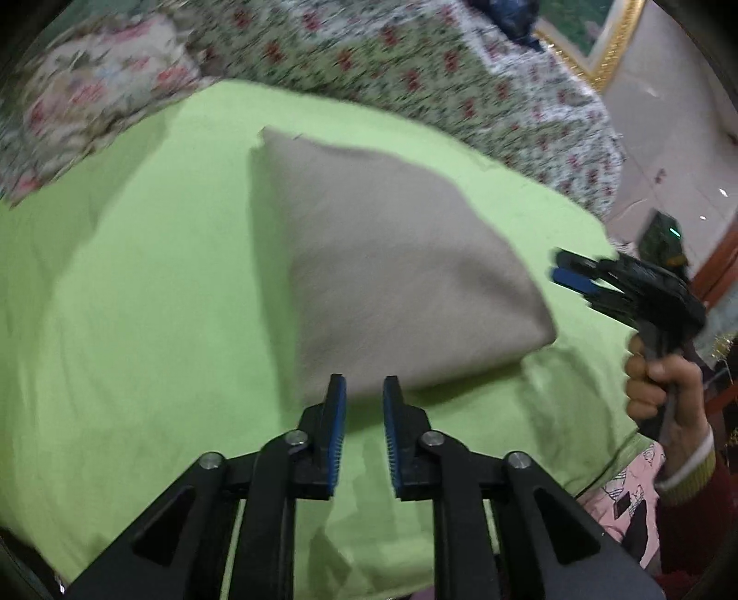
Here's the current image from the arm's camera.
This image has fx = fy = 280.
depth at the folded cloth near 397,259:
180mm
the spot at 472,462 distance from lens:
63mm
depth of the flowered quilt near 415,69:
415mm
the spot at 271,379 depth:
168mm
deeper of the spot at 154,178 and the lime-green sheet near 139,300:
The spot at 154,178
